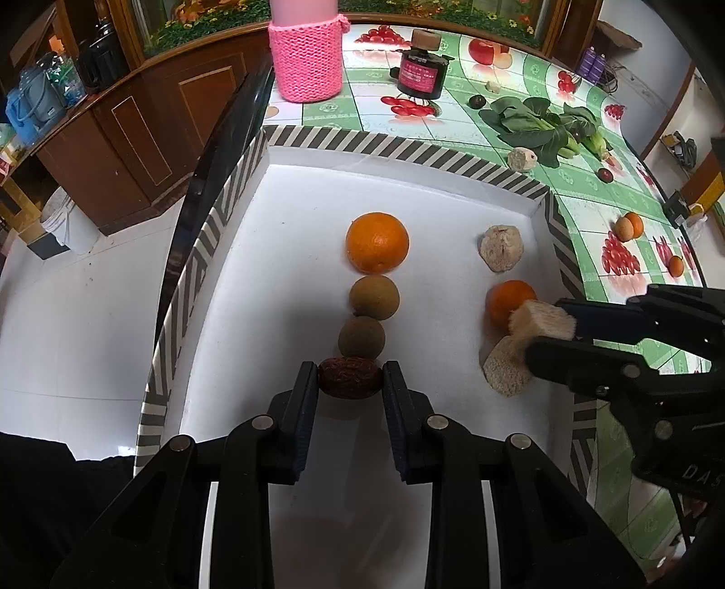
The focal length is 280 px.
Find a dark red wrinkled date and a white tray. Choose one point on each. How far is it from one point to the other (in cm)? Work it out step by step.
Dark red wrinkled date: at (349, 377), depth ≈ 11.2 cm
White tray: at (290, 254), depth ≈ 16.3 cm
Difference across the image ≈ 6.8 cm
Depth difference = 16.3 - 11.2 = 5.1 cm
Total distance = sqrt(difference across the image^2 + depth difference^2) = sqrt(6.8^2 + 5.1^2) = 8.5 cm
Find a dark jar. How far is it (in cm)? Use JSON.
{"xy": [420, 75], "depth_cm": 24.1}
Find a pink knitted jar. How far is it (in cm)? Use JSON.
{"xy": [309, 64], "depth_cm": 20.9}
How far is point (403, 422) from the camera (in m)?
0.080
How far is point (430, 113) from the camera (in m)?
0.255
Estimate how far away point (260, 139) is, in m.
0.163
